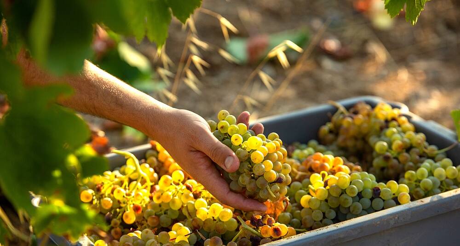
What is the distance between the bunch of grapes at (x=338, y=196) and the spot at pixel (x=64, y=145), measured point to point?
The straight-line distance between the bunch of grapes at (x=338, y=196) and the spot at pixel (x=64, y=145) is 50.2 centimeters.
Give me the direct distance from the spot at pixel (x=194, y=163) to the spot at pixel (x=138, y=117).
The actual distance between the spot at pixel (x=194, y=163) and the spot at pixel (x=138, y=117) is close to 10.3 centimeters.
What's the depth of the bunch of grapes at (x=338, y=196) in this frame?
The bunch of grapes at (x=338, y=196) sits 107.3 centimeters from the camera.
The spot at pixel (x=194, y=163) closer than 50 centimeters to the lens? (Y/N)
N
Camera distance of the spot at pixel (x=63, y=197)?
From the viewpoint of this photo, the spot at pixel (x=63, y=197) is 66.4 centimeters away.
